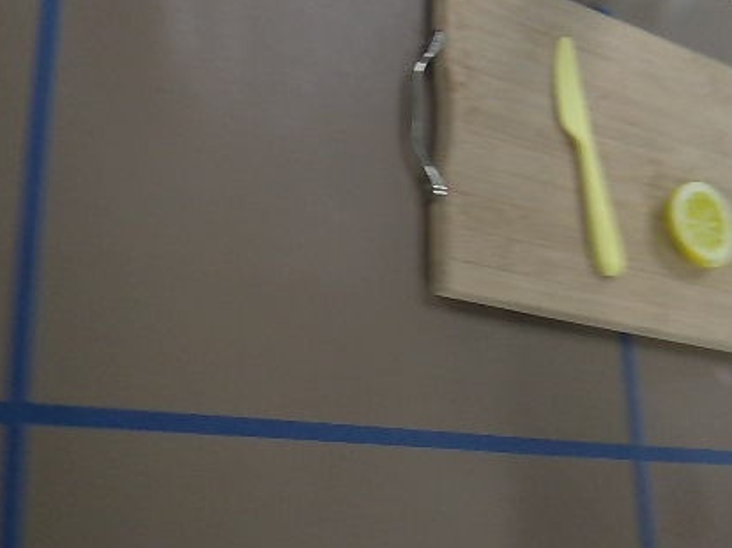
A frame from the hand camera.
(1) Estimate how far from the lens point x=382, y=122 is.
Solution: I'd say 495mm.
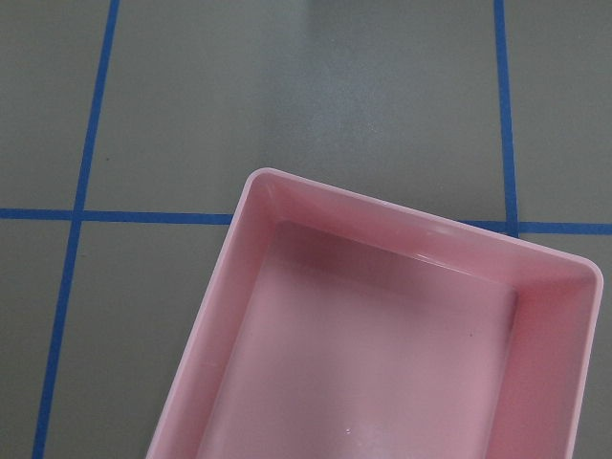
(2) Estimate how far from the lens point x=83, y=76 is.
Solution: I'd say 455mm.
